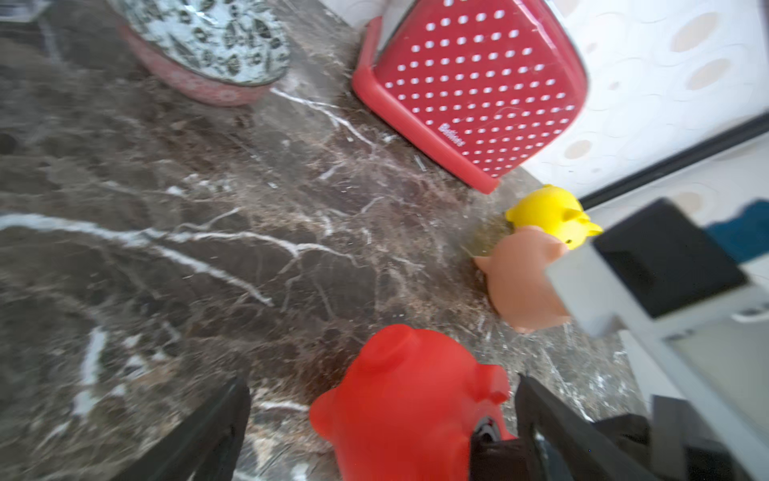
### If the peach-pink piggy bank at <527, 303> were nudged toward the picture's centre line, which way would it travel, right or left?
Left

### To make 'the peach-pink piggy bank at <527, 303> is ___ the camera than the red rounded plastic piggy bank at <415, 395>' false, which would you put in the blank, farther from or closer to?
Closer to

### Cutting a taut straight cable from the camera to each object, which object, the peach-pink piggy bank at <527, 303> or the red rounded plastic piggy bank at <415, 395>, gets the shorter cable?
The red rounded plastic piggy bank

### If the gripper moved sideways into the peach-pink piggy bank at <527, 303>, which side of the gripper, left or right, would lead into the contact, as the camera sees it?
Right

